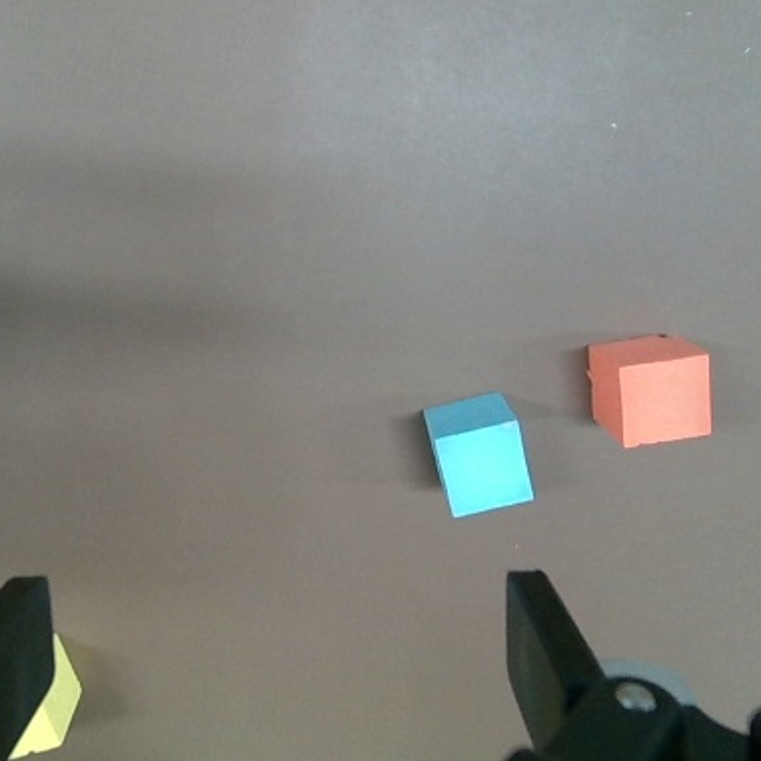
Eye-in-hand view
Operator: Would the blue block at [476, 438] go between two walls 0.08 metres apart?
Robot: Yes
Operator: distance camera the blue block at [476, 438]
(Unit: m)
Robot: 0.53 metres
